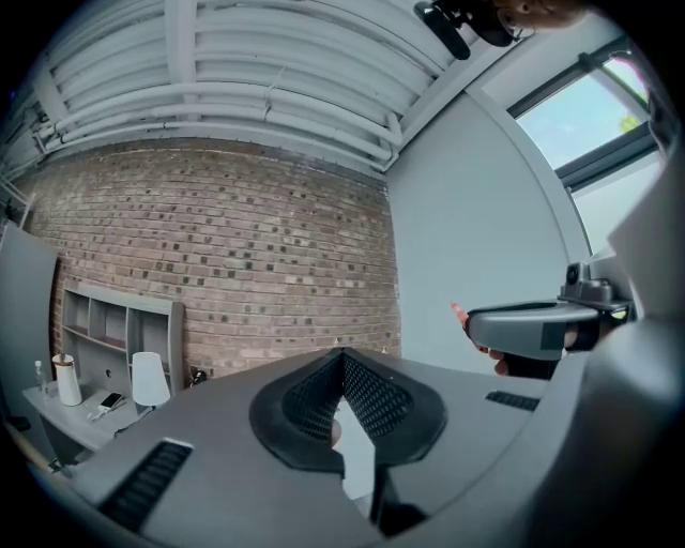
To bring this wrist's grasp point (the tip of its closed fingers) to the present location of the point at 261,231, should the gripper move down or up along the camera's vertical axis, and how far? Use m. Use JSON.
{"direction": "up", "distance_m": 0.284}

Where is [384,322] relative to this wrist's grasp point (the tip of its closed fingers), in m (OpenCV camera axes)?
(0.307, 0.317, 0.997)

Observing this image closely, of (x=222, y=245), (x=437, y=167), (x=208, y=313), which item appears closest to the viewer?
(x=208, y=313)

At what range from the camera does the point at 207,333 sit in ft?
2.137

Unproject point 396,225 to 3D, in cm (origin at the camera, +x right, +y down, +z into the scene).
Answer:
(48.0, -39.5, 132.5)

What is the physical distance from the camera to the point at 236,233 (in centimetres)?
81.5

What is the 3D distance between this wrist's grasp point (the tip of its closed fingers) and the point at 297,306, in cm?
82.6

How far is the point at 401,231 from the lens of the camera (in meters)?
1.272

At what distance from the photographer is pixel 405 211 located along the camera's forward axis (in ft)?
4.125

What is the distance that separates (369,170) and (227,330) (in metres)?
1.704

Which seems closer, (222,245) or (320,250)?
(222,245)

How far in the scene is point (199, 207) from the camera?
742mm

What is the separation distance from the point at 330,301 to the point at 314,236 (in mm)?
427

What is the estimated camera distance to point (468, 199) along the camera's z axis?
806 millimetres

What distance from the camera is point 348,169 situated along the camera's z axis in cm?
129.9

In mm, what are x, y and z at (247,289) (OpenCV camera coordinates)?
(-493, 99, 789)

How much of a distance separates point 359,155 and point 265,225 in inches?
36.64

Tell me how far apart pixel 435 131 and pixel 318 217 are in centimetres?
123.6

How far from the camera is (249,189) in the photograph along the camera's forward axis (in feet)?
2.939

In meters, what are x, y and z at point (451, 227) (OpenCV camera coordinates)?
(0.713, -0.282, 0.911)

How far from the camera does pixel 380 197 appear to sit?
1382mm

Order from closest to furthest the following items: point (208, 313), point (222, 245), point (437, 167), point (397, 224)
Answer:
point (208, 313), point (222, 245), point (437, 167), point (397, 224)

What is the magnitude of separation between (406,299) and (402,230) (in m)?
0.554

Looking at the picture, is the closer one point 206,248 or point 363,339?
point 206,248

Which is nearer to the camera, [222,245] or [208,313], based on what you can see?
[208,313]

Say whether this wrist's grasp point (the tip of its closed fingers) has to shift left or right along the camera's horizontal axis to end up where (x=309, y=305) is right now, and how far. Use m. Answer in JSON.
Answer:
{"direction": "left", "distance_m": 0.186}

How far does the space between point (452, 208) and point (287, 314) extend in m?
1.217
